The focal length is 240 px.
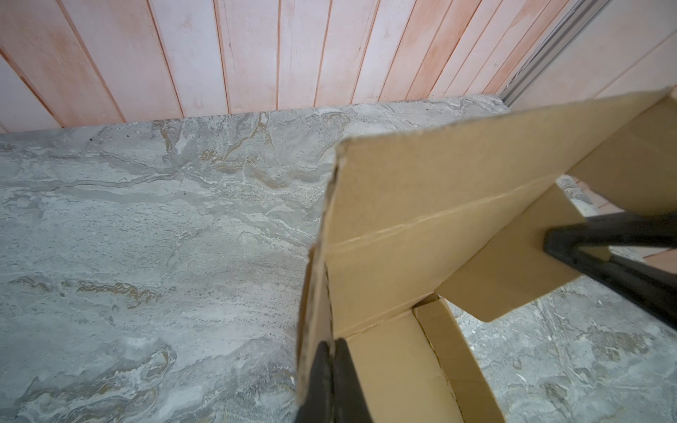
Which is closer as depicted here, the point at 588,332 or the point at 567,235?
the point at 567,235

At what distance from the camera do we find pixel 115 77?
0.286 metres

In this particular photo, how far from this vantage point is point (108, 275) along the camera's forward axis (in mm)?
238

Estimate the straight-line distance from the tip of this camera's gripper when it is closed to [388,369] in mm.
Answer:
172

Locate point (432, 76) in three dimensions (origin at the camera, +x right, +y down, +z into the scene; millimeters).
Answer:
(210, -275, 494)

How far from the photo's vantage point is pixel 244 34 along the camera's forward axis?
0.305 m

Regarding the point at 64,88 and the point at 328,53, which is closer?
the point at 64,88

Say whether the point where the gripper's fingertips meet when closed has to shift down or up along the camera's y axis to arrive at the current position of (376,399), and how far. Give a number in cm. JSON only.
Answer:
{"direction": "down", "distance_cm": 10.5}

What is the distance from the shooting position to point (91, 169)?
28.2cm

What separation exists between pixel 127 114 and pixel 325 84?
0.959 feet

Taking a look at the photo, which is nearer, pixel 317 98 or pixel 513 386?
pixel 513 386

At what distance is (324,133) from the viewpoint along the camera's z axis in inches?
15.76

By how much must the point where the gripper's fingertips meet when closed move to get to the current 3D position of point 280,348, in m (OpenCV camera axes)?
(-0.051, 0.074, 0.151)

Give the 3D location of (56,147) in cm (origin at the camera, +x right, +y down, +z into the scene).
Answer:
(-32.9, -8.0, 28.4)

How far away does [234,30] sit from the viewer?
11.71 inches

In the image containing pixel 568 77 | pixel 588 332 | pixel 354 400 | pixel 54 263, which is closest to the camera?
pixel 354 400

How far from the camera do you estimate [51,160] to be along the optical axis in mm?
275

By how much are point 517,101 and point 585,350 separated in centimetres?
56.9

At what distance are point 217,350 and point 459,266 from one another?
0.234 meters

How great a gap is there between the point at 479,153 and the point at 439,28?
466 mm

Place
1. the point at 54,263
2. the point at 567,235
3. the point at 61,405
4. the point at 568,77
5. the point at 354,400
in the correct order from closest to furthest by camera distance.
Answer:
the point at 354,400 → the point at 567,235 → the point at 61,405 → the point at 54,263 → the point at 568,77

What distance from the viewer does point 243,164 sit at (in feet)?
1.099

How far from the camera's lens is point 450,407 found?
0.747 ft

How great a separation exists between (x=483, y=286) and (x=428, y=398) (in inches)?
4.78

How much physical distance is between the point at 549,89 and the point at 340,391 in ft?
2.649

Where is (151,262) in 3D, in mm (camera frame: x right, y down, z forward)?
(-191, 44, 253)

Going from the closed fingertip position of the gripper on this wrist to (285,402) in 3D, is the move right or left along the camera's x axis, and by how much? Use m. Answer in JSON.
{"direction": "left", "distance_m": 0.043}
